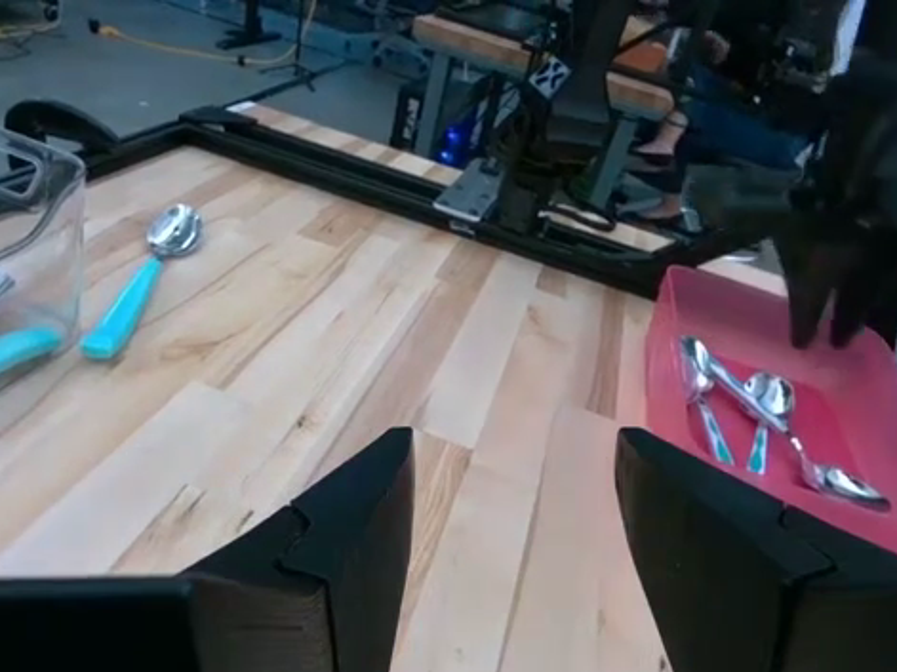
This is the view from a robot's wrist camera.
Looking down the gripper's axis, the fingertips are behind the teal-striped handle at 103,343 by 0.245 meters.
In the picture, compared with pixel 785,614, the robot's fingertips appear higher.
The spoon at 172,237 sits 0.446 meters from the gripper's fingertips.
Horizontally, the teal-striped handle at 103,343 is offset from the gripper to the left.
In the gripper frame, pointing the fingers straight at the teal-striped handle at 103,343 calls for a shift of 0.222 meters to the left and 0.066 meters down.
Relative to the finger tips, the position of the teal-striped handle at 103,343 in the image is higher.
